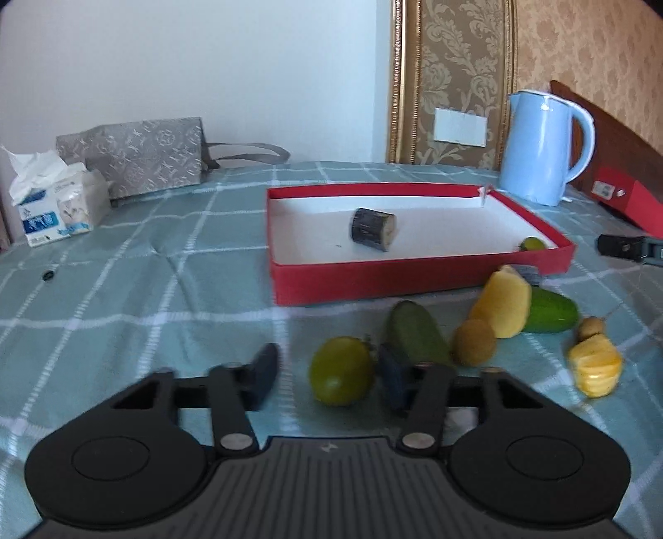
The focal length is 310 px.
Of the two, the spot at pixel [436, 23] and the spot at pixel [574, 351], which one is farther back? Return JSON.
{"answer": "spot at pixel [436, 23]"}
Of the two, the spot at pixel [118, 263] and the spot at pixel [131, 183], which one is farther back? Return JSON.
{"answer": "spot at pixel [131, 183]"}
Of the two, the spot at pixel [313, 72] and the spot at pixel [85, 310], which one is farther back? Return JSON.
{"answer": "spot at pixel [313, 72]"}
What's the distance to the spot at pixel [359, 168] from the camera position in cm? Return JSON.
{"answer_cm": 59.5}
